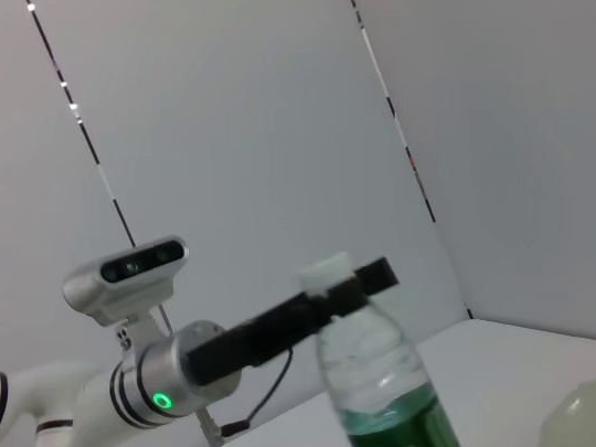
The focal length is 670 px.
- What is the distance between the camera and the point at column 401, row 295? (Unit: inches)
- Approximately 37.5 in.
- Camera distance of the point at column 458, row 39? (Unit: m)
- Roughly 0.734 m from the viewpoint.
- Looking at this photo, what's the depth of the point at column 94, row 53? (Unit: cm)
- Somewhere near 82.3 cm.
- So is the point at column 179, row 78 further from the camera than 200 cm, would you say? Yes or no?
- no
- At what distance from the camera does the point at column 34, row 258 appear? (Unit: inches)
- 31.9 in or so.
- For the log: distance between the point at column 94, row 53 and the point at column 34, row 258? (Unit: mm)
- Approximately 259 mm.
